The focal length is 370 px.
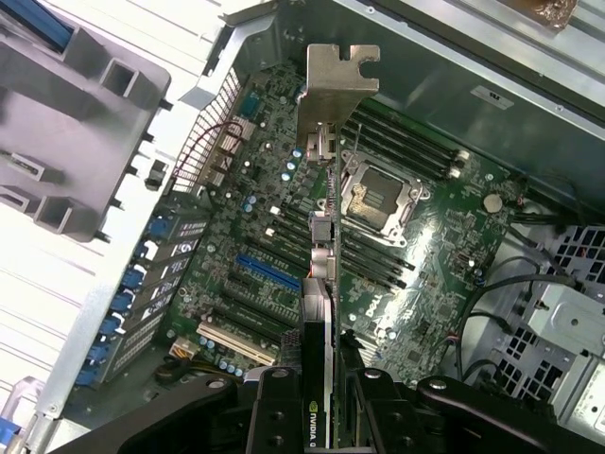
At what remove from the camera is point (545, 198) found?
0.398 metres

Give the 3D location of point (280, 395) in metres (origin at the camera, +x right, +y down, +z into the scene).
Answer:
(-0.006, 0.045, 0.101)

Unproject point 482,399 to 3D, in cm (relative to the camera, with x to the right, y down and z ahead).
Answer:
(5.0, 4.6, 10.2)

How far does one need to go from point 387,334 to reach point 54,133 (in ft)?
1.359

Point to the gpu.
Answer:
[323,255]

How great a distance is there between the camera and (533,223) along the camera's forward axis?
39.9cm

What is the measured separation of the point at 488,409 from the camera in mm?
97

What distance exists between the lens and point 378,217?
384 millimetres

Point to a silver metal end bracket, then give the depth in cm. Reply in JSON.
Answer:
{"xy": [340, 79], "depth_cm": 12.7}

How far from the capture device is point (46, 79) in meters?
0.322

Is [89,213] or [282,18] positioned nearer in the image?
[282,18]

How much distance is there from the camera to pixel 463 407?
0.099 m

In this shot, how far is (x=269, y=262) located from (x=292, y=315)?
60 mm

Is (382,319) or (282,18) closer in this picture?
(282,18)

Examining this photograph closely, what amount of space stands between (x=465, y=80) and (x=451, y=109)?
6.5cm

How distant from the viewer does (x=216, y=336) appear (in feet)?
1.251

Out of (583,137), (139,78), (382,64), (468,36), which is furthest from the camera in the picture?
(139,78)

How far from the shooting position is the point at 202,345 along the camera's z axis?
38.9cm

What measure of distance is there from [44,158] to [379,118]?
14.09 inches
